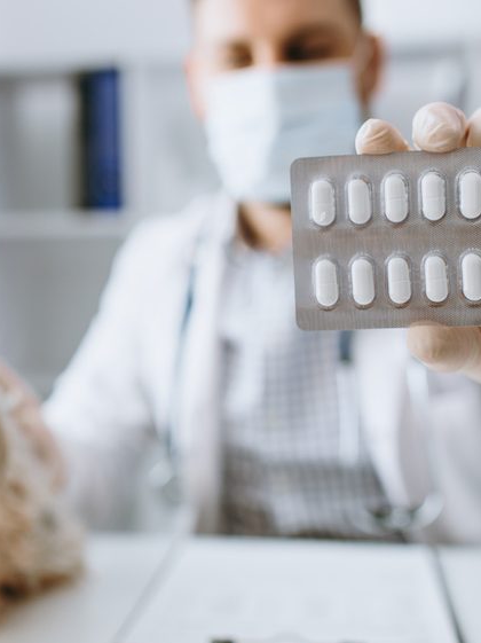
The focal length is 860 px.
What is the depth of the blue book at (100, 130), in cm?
227.0
